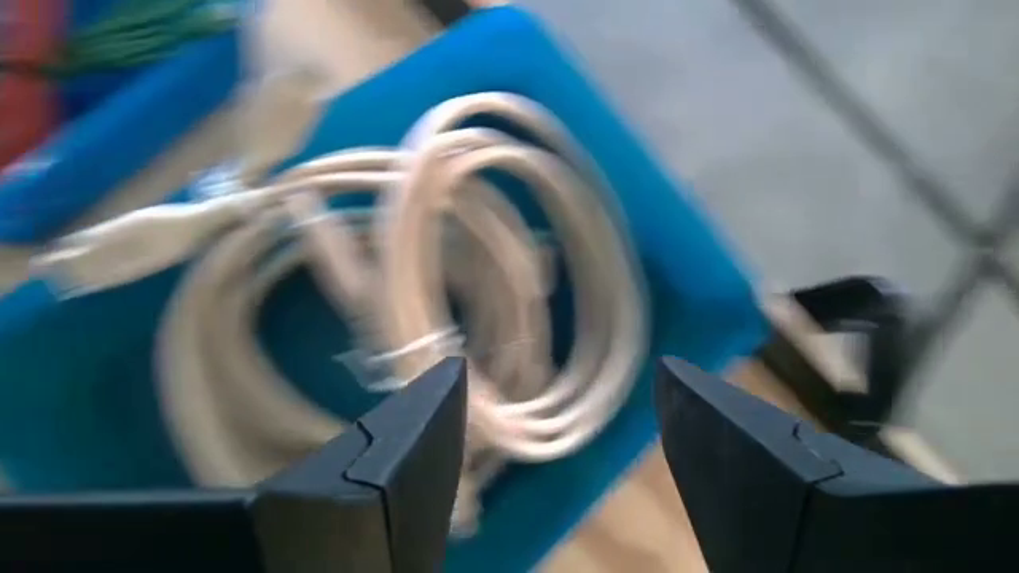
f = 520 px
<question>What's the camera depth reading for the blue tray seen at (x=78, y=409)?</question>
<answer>20.2 cm.</answer>
